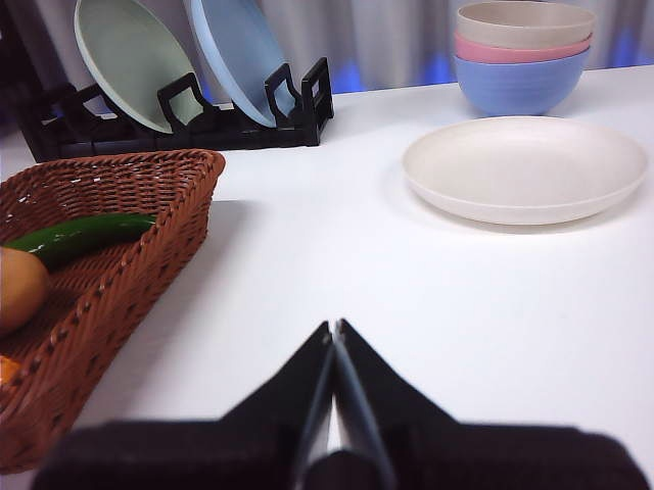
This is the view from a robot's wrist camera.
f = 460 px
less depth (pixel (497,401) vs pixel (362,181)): pixel (497,401)
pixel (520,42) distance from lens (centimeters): 48.1
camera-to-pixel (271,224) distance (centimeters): 42.5
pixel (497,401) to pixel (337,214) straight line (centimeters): 23.1
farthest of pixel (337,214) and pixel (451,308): pixel (337,214)
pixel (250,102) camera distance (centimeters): 55.4
